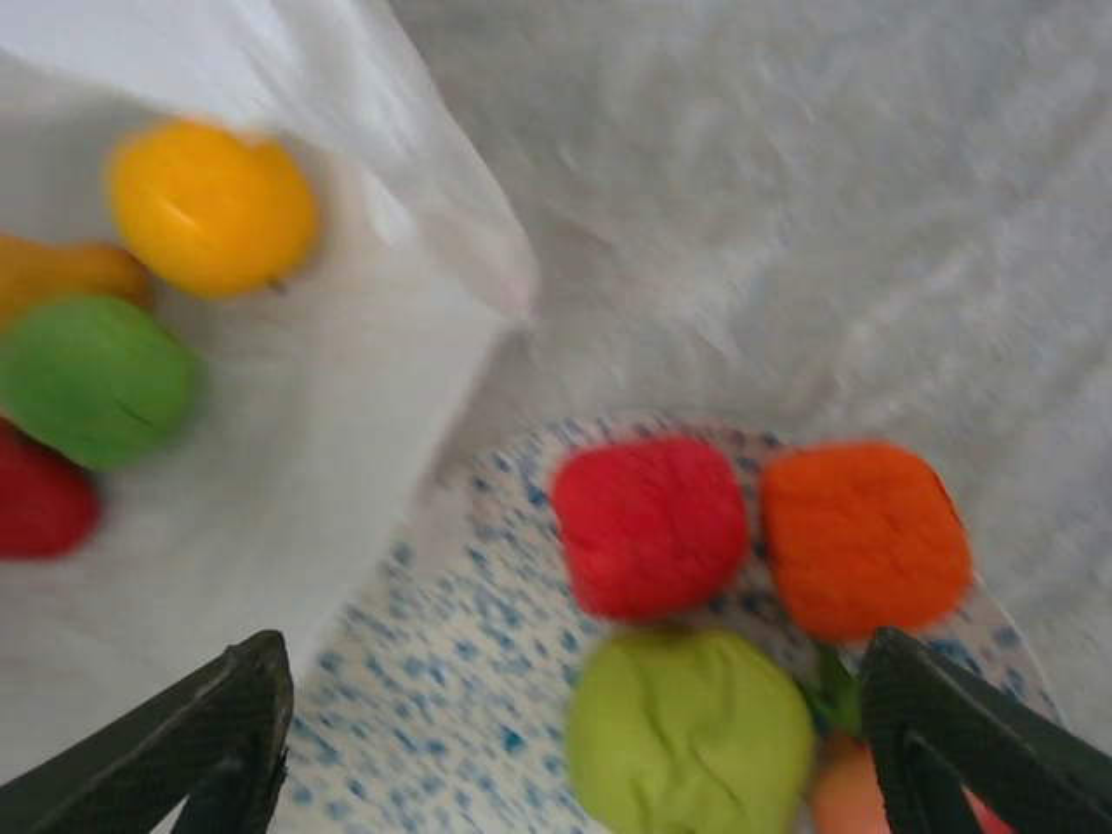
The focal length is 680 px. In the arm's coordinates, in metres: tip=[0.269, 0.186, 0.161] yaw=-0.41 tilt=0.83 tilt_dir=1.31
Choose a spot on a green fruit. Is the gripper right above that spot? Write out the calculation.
Green fruit: pixel (98, 381)
Going straight down, the gripper lands at: (631, 672)
Error right in the image: about -0.202 m
Error up in the image: about 0.104 m
Image right, in the arm's axes = (cos(yaw), sin(yaw)) = (cos(-0.41), sin(-0.41)) = (0.917, -0.399)
Image up, in the arm's axes = (-sin(yaw), cos(yaw)) = (0.399, 0.917)
Move = error right * image right + error up * image up = -0.202 * (0.917, -0.399) + 0.104 * (0.399, 0.917) = (-0.144, 0.176) m
New position = tip + move = (0.269, 0.186) + (-0.144, 0.176) = (0.125, 0.362) m
Distance to move = sqrt((-0.144)^2 + 0.176^2) = 0.227 m
Lined up (within 0.02 m)? 0.227 >= 0.02, so no
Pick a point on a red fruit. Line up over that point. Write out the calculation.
Red fruit: pixel (650, 511)
Going straight down, the gripper lands at: (631, 672)
Error right in the image: about 0.006 m
Error up in the image: about 0.043 m
Image right, in the arm's axes = (cos(yaw), sin(yaw)) = (cos(-0.41), sin(-0.41)) = (0.917, -0.399)
Image up, in the arm's axes = (-sin(yaw), cos(yaw)) = (0.399, 0.917)
Move = error right * image right + error up * image up = 0.006 * (0.917, -0.399) + 0.043 * (0.399, 0.917) = (0.023, 0.037) m
New position = tip + move = (0.269, 0.186) + (0.023, 0.037) = (0.292, 0.223) m
Distance to move = sqrt(0.023^2 + 0.037^2) = 0.044 m
Lined up to begin with (within 0.02 m)? 0.044 >= 0.02, so no
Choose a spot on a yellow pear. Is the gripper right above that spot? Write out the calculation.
Yellow pear: pixel (40, 273)
Going straight down, the gripper lands at: (631, 672)
Error right in the image: about -0.248 m
Error up in the image: about 0.159 m
Image right, in the arm's axes = (cos(yaw), sin(yaw)) = (cos(-0.41), sin(-0.41)) = (0.917, -0.399)
Image up, in the arm's axes = (-sin(yaw), cos(yaw)) = (0.399, 0.917)
Move = error right * image right + error up * image up = -0.248 * (0.917, -0.399) + 0.159 * (0.399, 0.917) = (-0.164, 0.245) m
New position = tip + move = (0.269, 0.186) + (-0.164, 0.245) = (0.105, 0.431) m
Distance to move = sqrt((-0.164)^2 + 0.245^2) = 0.295 m
Lined up (within 0.02 m)? 0.295 >= 0.02, so no
